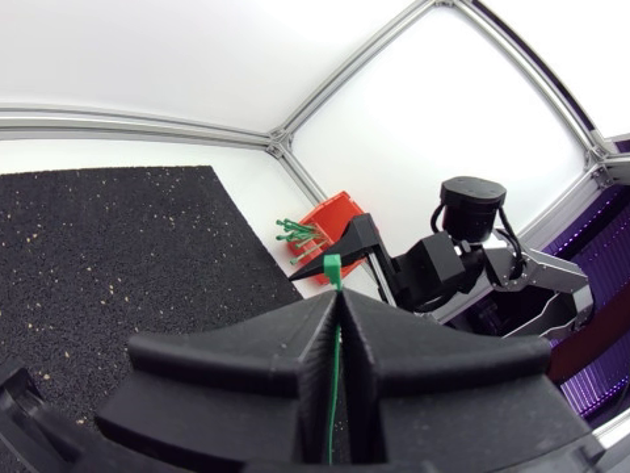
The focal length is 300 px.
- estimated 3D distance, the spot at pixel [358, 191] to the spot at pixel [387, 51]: 44 cm.
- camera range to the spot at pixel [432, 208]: 80 cm.
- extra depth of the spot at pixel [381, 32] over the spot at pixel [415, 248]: 46 cm.
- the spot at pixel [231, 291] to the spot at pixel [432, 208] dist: 61 cm.
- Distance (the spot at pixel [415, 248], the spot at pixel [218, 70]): 53 cm.
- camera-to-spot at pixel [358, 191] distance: 87 cm.
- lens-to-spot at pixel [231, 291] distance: 43 cm.
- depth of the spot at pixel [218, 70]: 53 cm.
